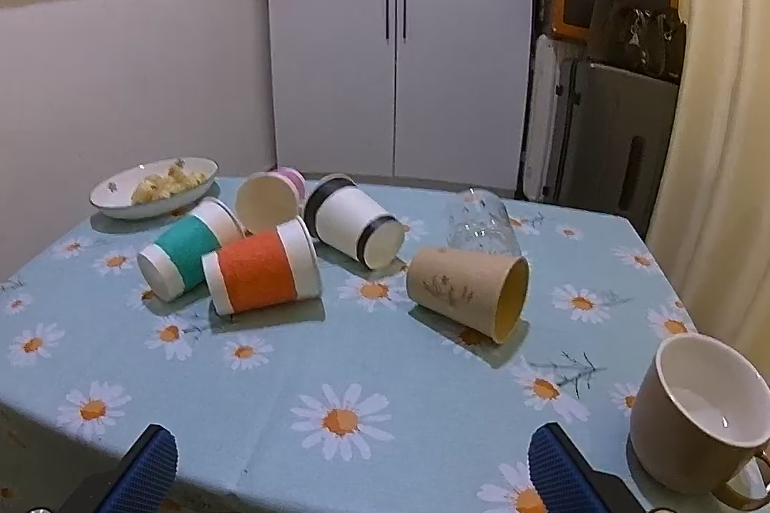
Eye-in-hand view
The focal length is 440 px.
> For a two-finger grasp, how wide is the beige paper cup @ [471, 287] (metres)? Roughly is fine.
0.06
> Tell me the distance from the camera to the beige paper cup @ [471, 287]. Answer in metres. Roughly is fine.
0.32
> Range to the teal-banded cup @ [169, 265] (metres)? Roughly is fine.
0.37
